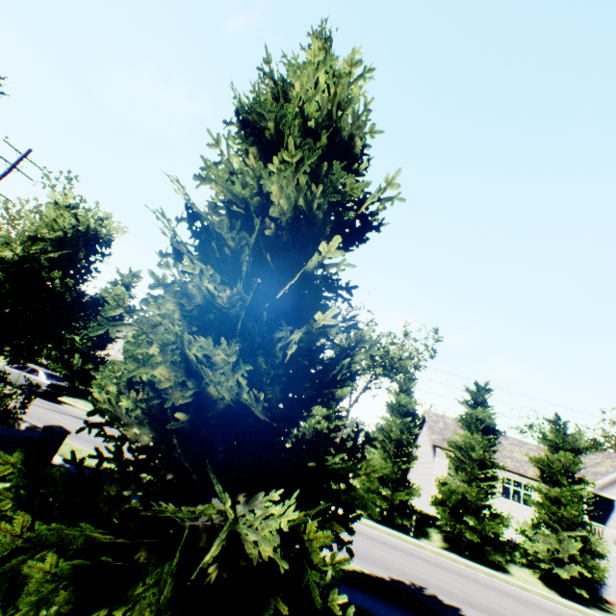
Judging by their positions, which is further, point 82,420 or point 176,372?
point 82,420

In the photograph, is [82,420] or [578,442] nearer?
[82,420]

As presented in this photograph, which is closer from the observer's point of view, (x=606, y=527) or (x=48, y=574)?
(x=48, y=574)

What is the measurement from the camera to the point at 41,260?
6949 mm

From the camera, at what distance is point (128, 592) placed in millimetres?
3035

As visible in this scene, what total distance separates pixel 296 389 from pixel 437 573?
13.8m

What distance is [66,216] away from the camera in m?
6.82

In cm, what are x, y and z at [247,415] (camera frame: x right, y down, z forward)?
(-83, 148, 425)

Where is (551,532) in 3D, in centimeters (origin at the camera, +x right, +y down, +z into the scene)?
(1586, 1461, 2002)

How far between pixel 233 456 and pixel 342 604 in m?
4.22

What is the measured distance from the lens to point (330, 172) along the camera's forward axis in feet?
16.9

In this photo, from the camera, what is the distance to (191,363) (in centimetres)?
376

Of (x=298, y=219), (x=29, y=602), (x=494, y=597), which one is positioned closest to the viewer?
(x=29, y=602)

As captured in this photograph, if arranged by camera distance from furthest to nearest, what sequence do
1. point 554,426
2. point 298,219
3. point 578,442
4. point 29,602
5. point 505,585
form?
point 554,426
point 578,442
point 505,585
point 298,219
point 29,602

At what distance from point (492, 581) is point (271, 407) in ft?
61.9

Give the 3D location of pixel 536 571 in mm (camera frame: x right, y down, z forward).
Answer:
(14438, 16626, 19453)

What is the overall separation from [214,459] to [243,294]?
99.3 inches

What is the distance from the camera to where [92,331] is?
4496 millimetres

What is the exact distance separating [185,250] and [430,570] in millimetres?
15574

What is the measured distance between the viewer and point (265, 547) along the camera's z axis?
304cm

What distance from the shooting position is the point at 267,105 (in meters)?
4.79

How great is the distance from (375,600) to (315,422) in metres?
16.2

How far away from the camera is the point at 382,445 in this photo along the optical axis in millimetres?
22328
